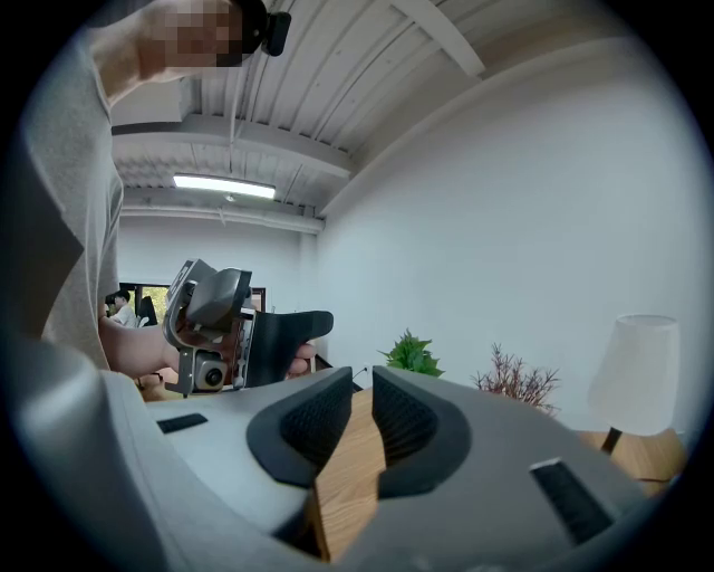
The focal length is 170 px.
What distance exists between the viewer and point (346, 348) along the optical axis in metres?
2.452

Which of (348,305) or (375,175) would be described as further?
(348,305)

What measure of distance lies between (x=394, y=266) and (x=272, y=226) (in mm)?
2456

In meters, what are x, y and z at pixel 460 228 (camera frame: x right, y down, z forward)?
(0.749, -0.409, 1.085)

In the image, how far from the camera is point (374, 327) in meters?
1.930

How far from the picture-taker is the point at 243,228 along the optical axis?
3.174 meters

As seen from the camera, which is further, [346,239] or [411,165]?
[346,239]

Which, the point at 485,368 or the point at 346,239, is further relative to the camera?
the point at 346,239

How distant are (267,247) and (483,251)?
3870 millimetres

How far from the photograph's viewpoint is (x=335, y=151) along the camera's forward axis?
179.3cm

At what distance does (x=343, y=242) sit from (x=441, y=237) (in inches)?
61.58

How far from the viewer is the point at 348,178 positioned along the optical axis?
2035 mm

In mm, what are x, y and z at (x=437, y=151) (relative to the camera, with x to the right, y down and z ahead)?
(699, -1160, 1158)

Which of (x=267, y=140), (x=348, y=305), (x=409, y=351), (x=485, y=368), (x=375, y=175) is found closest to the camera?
(x=409, y=351)

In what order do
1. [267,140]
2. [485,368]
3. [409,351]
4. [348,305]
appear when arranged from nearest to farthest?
[409,351] < [485,368] < [267,140] < [348,305]

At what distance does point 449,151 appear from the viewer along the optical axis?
1069mm

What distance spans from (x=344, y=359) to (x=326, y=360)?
73.3 centimetres

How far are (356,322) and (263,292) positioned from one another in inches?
102.46

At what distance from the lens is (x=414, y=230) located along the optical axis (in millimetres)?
1446

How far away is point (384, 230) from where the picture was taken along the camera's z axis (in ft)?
5.797

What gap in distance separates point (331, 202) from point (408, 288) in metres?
1.958

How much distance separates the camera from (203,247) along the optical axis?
9.013 feet

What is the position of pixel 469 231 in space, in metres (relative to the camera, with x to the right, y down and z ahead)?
(0.784, -0.370, 1.029)
